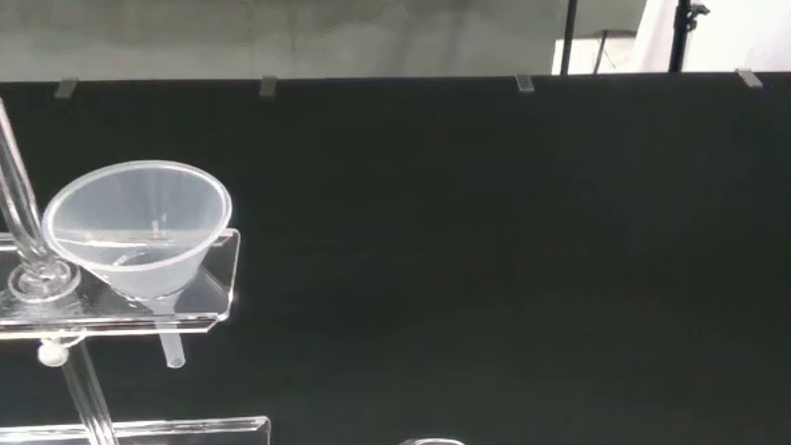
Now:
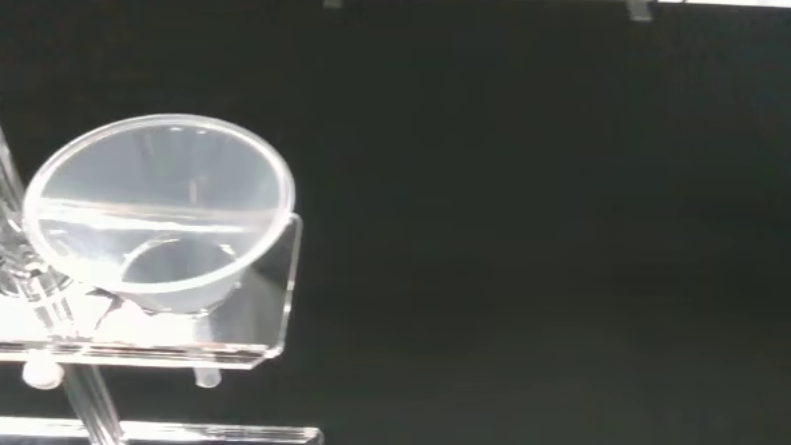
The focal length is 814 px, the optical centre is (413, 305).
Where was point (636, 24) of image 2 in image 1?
[522, 94]
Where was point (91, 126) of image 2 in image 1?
hidden
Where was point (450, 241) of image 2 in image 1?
[371, 270]
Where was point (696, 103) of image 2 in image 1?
[570, 154]
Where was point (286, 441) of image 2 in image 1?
[241, 430]
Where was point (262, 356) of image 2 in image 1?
[215, 320]
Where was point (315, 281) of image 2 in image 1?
[260, 308]
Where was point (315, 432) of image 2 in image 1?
[264, 419]
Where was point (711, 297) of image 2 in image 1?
[582, 300]
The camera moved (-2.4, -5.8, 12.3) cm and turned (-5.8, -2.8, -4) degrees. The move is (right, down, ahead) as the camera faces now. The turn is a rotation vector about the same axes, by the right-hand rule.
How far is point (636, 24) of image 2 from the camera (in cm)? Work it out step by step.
Match in image 1: (522, 94)
Lens distortion: small
Corrected for the turn = (522, 94) rotated by (5.8, 2.8, 4) degrees = (585, 11)
Disparity in x = 585 − 636 = -51 px
Pixels from centre = 585 − 413 = 172 px
Depth = (focal length × move right − pixels from centre × move ahead) / disparity = (814 × (-2.4) − 172 × 12.3) / (-51) = (-1953.6 − 2115.6) / (-51) = -4069.2 / (-51) = 79.8 cm
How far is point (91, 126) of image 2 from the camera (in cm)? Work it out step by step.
Match in image 1: hidden, so can't triangulate
Estimated depth ≈ 66.5 cm
